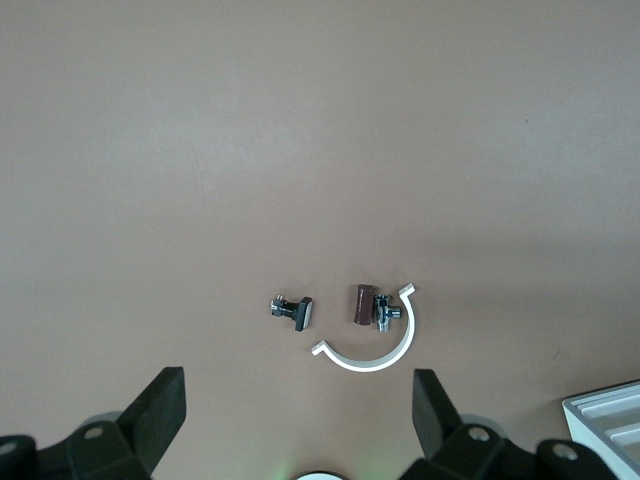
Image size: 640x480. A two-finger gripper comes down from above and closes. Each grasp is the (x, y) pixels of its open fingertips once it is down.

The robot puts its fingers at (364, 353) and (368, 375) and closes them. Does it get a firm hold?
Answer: Yes

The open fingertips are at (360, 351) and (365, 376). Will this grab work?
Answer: Yes

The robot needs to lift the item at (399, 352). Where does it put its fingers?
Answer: [[383, 345], [399, 366]]

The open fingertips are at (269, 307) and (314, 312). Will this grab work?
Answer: Yes

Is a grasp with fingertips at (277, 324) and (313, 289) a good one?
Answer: Yes

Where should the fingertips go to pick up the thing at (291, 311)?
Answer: [[297, 289], [303, 336]]

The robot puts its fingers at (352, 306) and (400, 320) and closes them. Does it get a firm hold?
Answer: Yes

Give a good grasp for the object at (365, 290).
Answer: [[356, 283], [393, 322]]

